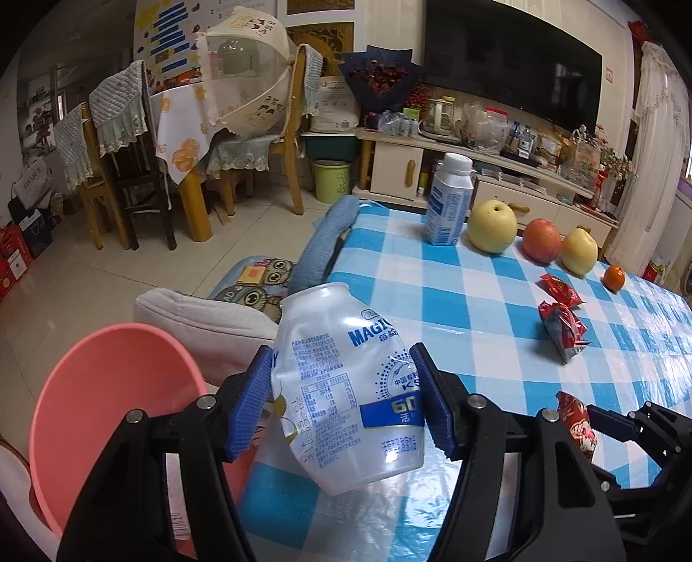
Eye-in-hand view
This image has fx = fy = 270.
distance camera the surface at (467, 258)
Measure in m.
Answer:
The surface at (467, 258) sits about 0.352 m away.
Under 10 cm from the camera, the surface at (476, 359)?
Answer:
No
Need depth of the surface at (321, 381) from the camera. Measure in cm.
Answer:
The camera is 10.0 cm from the surface at (321, 381).
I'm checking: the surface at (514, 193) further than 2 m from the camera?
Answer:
No
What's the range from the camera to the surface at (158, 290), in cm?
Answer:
Approximately 26.1 cm.
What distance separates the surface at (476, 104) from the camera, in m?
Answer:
Approximately 0.973 m.
